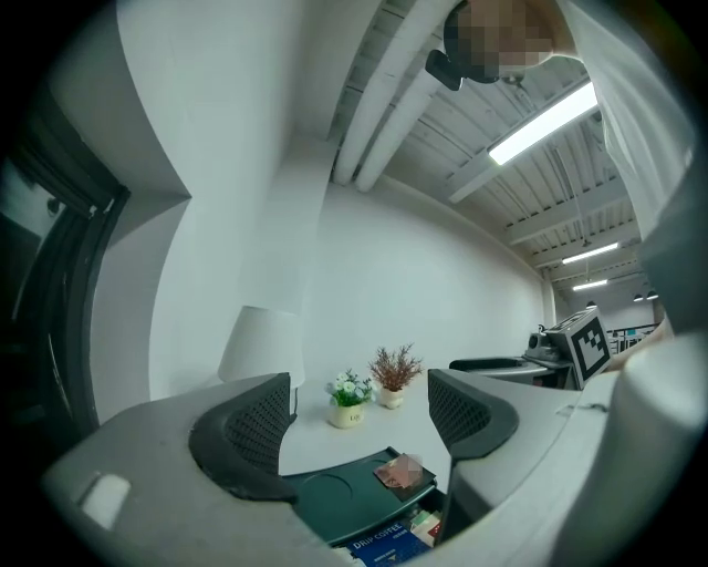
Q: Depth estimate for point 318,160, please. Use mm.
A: The camera is 1125 mm from point 318,160.
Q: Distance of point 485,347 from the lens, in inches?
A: That's 68 in.
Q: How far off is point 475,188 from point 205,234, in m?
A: It's about 2.27 m.
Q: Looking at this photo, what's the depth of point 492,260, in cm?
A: The camera is 208 cm from point 492,260.
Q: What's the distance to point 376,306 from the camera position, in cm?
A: It's roughly 131 cm from the lens.
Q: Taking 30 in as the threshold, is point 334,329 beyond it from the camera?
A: yep
